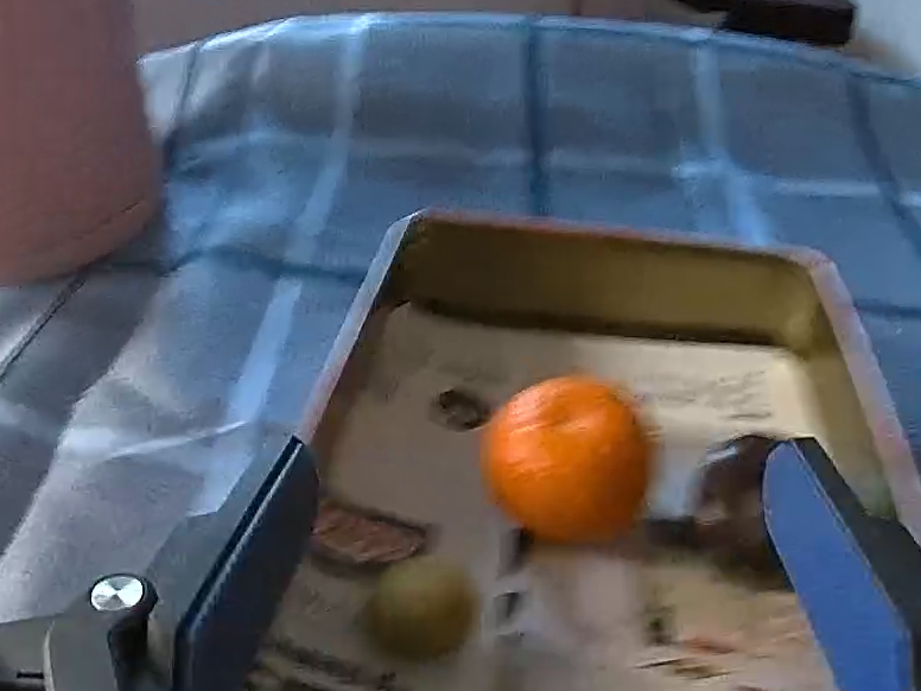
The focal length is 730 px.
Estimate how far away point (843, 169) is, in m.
0.398
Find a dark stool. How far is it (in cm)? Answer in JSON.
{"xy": [762, 1], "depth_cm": 196.7}
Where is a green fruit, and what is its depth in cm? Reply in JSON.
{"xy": [420, 607], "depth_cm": 14.8}
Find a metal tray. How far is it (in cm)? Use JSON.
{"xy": [626, 254], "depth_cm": 25.5}
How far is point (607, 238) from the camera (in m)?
0.253
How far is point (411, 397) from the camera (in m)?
0.234
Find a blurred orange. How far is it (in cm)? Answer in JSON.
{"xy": [566, 462], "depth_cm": 17.8}
